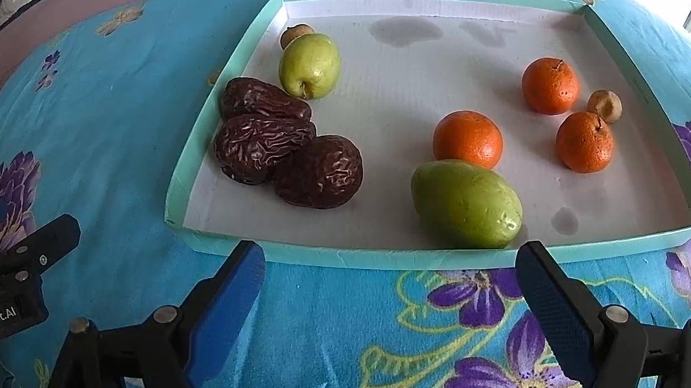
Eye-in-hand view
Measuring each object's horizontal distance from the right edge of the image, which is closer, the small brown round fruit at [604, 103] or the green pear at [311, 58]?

The small brown round fruit.

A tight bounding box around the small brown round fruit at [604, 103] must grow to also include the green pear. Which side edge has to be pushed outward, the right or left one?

Left.

